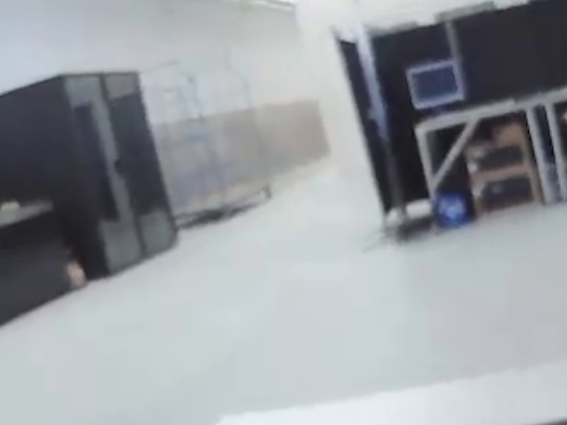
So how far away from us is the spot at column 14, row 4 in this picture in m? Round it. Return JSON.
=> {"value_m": 8.3}
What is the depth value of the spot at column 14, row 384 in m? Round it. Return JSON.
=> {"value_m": 5.0}
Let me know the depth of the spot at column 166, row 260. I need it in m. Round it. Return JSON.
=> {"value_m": 8.0}
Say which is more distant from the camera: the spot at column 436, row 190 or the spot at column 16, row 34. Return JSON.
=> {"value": "spot at column 16, row 34"}
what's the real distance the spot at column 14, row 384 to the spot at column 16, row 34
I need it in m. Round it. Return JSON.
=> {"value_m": 4.3}
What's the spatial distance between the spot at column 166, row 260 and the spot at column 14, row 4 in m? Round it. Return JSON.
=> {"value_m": 2.8}
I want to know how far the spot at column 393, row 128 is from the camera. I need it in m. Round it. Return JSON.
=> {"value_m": 7.1}
